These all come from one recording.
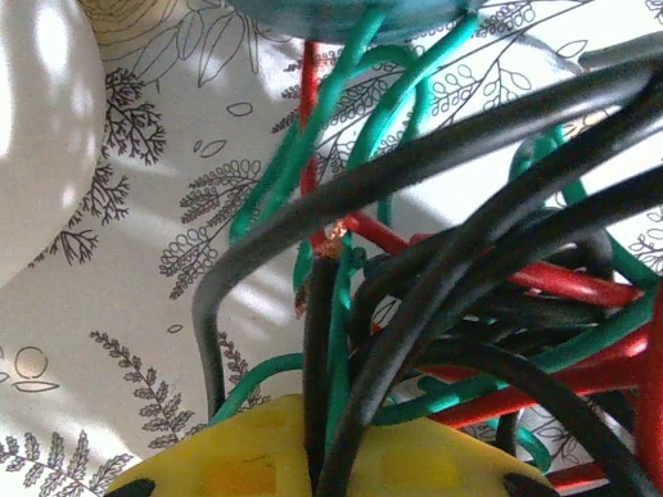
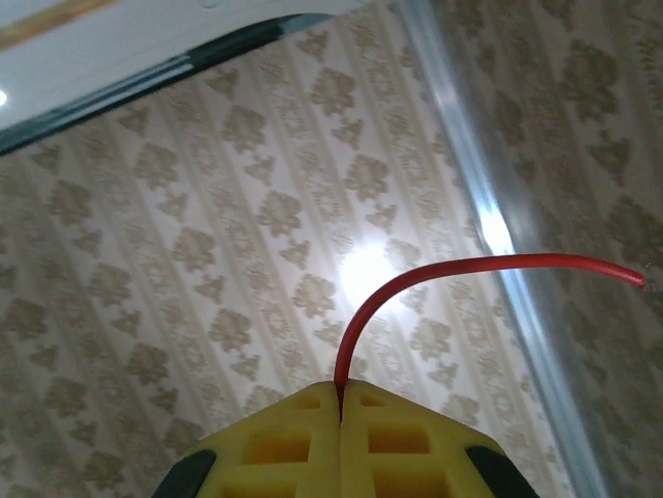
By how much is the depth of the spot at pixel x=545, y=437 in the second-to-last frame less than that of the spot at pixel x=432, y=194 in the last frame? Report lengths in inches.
19.7 inches.

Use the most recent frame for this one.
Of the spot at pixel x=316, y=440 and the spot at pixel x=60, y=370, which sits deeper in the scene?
The spot at pixel x=60, y=370.

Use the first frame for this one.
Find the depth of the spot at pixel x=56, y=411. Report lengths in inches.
4.2 inches.

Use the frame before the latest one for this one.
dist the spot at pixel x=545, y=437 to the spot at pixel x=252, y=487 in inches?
2.5 inches.

